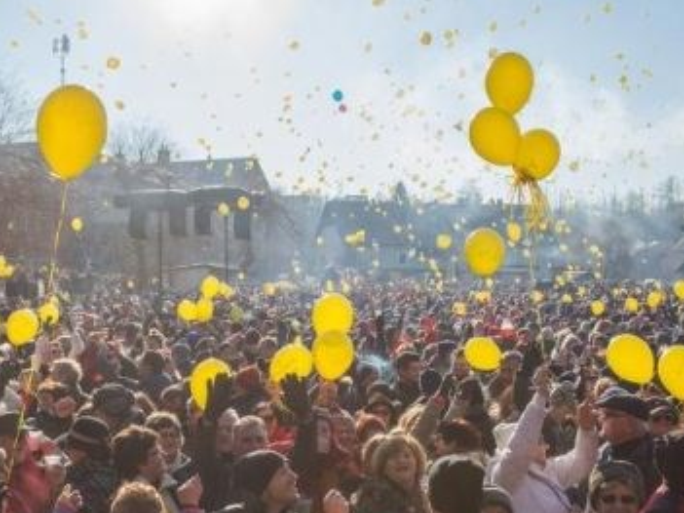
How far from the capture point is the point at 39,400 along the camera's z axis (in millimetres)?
7491

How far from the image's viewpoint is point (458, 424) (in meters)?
4.74

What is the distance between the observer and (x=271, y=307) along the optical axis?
2967 centimetres

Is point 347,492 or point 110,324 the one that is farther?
point 110,324

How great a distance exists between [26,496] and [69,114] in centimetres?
204

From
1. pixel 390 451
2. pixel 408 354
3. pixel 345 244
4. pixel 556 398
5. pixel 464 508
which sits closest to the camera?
pixel 464 508

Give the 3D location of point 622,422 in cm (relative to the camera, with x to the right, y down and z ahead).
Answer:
(146, 86, 484)

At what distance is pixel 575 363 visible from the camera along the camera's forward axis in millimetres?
11781

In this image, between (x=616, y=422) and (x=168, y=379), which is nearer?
(x=616, y=422)

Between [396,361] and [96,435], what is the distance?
15.8 ft

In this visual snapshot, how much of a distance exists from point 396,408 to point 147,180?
180ft

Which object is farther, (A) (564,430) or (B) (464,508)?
(A) (564,430)

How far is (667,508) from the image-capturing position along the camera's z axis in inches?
152

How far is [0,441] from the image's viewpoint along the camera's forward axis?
17.3 feet

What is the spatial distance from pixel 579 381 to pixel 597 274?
5326cm

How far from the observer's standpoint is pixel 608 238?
256 ft

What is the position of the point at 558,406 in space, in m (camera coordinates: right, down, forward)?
(1.61, 1.12, 6.94)

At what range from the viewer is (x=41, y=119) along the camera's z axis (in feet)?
16.7

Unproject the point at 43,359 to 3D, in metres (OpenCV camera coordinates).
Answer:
(-3.22, 1.11, 9.99)

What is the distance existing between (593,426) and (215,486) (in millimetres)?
2398

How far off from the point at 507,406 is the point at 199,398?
2.67 metres

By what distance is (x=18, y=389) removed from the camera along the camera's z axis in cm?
881

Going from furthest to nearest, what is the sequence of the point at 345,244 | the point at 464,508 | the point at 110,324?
the point at 345,244 > the point at 110,324 > the point at 464,508
